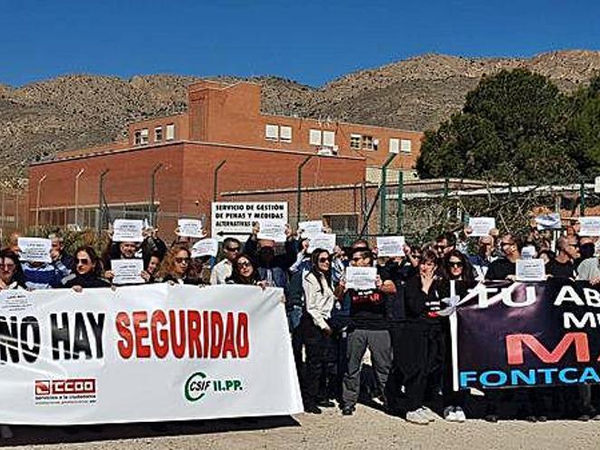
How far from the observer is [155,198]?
47.7m

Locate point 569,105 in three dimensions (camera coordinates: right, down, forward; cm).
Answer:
(1415, -625, 5133)

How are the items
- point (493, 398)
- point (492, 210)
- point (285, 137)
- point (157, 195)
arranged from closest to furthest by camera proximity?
point (493, 398) → point (492, 210) → point (157, 195) → point (285, 137)

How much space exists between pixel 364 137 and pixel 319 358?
66552 millimetres

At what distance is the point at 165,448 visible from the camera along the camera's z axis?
8249mm

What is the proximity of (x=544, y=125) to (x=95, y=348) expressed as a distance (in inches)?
1720

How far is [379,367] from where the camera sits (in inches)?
386

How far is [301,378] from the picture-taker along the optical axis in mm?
10329

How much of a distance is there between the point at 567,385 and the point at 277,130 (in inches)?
2397

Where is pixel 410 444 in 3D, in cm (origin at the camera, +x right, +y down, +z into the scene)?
(98, 195, 872)

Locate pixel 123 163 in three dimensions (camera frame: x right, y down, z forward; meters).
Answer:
(-9.16, -3.20, 50.93)

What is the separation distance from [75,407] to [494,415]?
13.6ft

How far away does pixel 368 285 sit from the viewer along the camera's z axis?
9.53 m

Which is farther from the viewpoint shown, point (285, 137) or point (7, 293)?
point (285, 137)

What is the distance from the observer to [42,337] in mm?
8261

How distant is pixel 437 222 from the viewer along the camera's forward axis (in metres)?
18.2

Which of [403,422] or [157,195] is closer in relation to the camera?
[403,422]

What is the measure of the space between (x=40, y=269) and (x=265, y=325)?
2372 millimetres

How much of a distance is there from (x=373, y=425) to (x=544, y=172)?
16.1m

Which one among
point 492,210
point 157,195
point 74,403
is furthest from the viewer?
point 157,195

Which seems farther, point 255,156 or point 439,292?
point 255,156

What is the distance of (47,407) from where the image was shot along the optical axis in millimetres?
8127

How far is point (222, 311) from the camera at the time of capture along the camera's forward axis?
8.93m
